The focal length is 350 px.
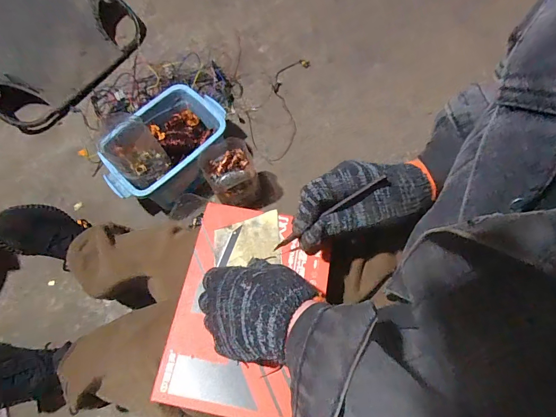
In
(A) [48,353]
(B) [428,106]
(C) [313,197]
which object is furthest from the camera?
(B) [428,106]

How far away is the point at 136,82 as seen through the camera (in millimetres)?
878

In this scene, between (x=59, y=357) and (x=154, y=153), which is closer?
(x=59, y=357)

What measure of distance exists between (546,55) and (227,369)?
33.9 centimetres

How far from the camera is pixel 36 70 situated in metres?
0.936

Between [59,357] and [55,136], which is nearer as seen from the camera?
[59,357]

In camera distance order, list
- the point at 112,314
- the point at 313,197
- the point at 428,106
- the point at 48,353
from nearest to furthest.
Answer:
the point at 313,197, the point at 48,353, the point at 112,314, the point at 428,106

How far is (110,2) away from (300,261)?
1064 millimetres

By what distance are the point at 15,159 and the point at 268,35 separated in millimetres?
780

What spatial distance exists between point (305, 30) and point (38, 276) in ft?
3.288

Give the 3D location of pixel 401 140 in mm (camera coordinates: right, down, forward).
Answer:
(325, -179, 908)

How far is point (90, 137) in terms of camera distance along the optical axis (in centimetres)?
95.4

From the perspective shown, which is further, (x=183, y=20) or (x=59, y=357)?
(x=183, y=20)

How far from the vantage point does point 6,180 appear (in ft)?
2.888

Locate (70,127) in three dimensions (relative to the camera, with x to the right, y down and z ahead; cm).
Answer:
(-58.2, -22.7, 97.0)

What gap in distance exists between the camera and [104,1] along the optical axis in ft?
3.353

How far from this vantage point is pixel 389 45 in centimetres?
103.8

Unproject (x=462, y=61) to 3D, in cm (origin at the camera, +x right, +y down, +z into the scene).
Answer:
(50.4, -40.2, 94.6)

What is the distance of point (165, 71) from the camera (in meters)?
0.928

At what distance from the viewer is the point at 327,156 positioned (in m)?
0.912

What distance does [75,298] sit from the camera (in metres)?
0.814

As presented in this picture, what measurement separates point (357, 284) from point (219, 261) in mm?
174

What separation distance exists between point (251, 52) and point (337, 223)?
0.847 m
